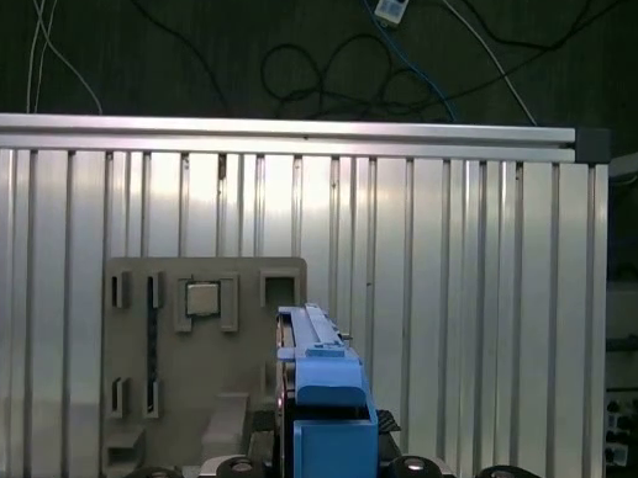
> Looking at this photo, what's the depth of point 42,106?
Approx. 131.2 cm.
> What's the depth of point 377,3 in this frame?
Approx. 139.6 cm.
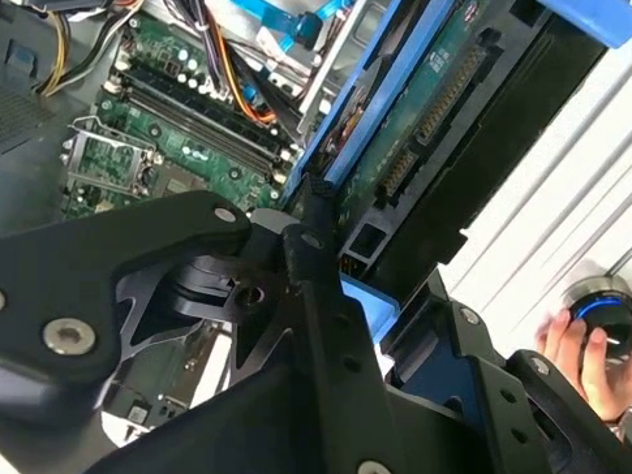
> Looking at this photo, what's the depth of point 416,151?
Approx. 11.9 cm.
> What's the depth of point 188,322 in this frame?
Approx. 10.6 cm.
